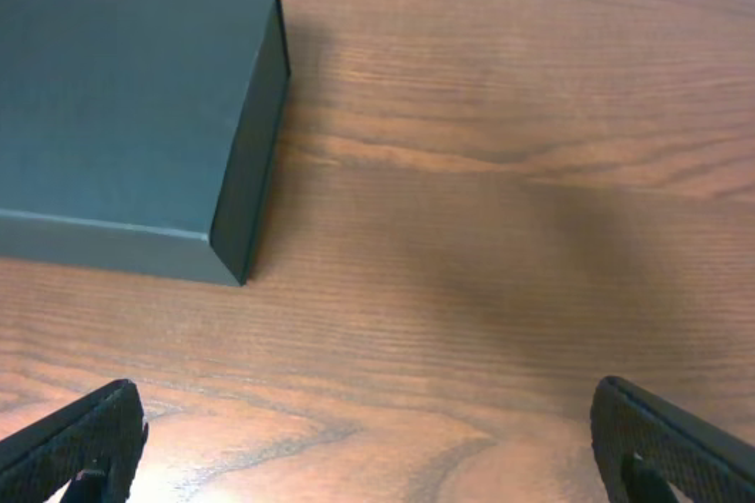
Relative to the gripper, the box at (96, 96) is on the left.
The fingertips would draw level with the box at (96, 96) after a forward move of 187 mm.
